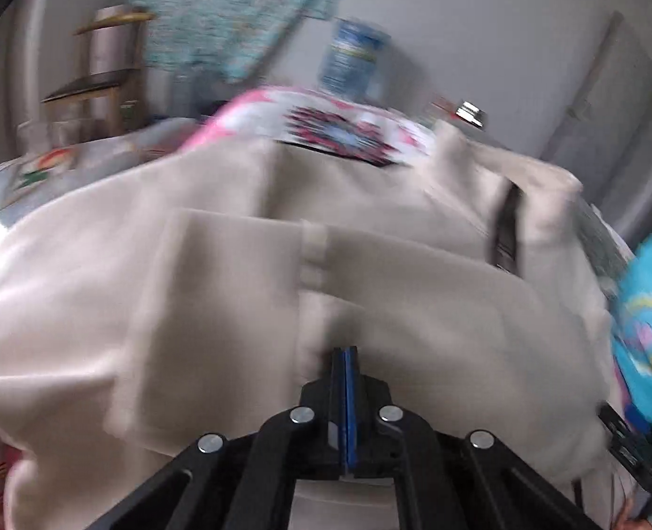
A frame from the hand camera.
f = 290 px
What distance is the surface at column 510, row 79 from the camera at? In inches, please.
43.4 inches

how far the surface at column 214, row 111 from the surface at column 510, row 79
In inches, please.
60.4 inches

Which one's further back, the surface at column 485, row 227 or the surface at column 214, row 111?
The surface at column 214, row 111

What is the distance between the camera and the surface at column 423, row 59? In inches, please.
44.1 inches

